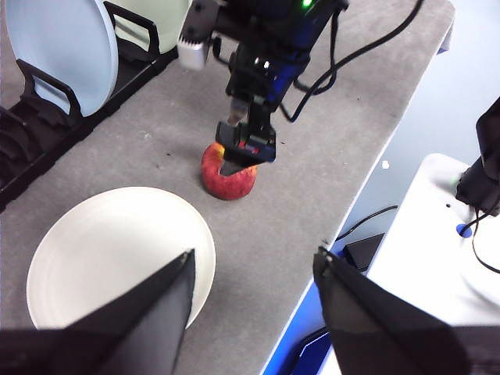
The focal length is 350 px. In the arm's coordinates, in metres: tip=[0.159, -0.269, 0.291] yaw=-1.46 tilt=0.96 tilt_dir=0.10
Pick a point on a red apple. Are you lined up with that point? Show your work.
Red apple: at (233, 187)
Where the gripper would land if it went straight down: (251, 370)
Offset right in the image: about -0.024 m
Offset up in the image: about 0.195 m
Image right, in the arm's axes = (cos(yaw), sin(yaw)) = (cos(-1.46), sin(-1.46)) = (0.111, -0.994)
Image up, in the arm's axes = (-sin(yaw), cos(yaw)) = (0.994, 0.111)
Move = offset right * image right + offset up * image up = -0.024 * (0.111, -0.994) + 0.195 * (0.994, 0.111) = (0.191, 0.046) m
Goal = tip + move = (0.159, -0.269) + (0.191, 0.046) = (0.350, -0.223) m
Length of the move = sqrt(0.191^2 + 0.046^2) = 0.196 m
Lined up (within 0.02 m)? 0.196 >= 0.02, so no
